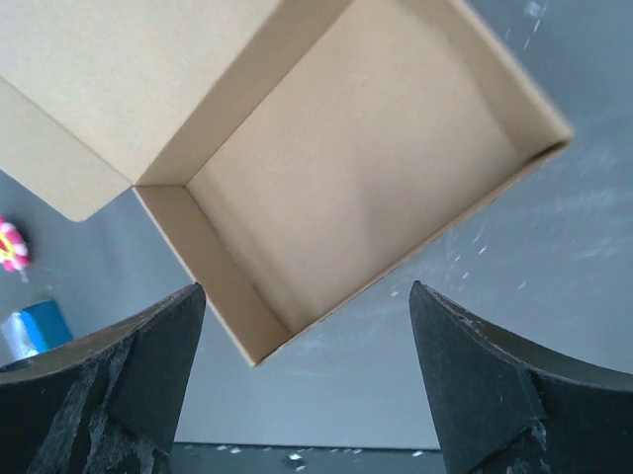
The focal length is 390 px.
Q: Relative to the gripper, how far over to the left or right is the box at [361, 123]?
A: 4.0 centimeters to the right
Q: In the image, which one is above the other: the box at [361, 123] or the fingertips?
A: the box at [361, 123]
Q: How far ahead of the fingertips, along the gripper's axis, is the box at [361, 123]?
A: approximately 18.5 centimeters
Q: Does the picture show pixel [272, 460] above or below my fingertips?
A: below
